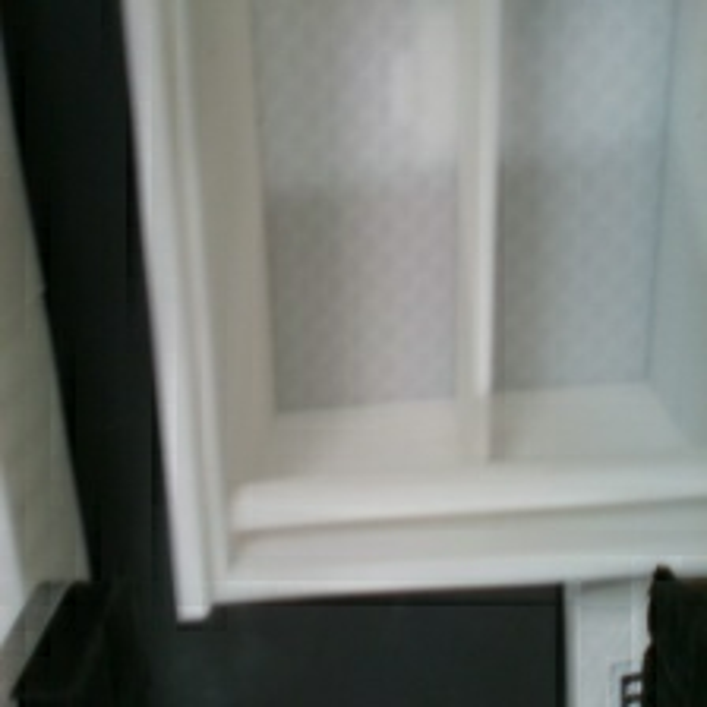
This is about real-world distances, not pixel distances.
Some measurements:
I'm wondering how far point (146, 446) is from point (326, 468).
72 mm
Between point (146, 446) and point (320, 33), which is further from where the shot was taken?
point (146, 446)
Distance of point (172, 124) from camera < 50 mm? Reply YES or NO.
NO
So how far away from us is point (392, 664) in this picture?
191 mm
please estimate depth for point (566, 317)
163 mm
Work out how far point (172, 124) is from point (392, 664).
139 mm
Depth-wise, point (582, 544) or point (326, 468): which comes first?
point (582, 544)
